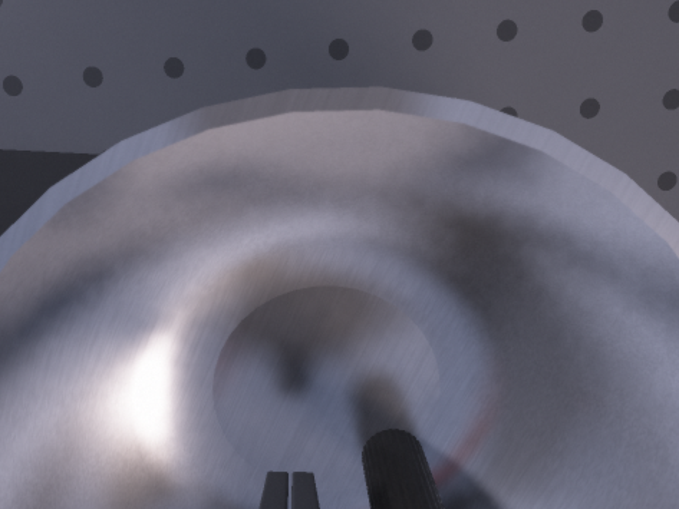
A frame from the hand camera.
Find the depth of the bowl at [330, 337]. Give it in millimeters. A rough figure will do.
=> The camera depth at the bowl at [330, 337] is 123 mm.
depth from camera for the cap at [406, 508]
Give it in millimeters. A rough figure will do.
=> The camera sees the cap at [406, 508] at a depth of 105 mm.
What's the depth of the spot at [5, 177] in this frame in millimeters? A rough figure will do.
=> The photo places the spot at [5, 177] at a depth of 112 mm.
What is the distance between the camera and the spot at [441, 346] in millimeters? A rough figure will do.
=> From the lens, the spot at [441, 346] is about 126 mm away.
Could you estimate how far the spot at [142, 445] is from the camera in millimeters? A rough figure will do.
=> The z-distance from the camera to the spot at [142, 445] is 120 mm.
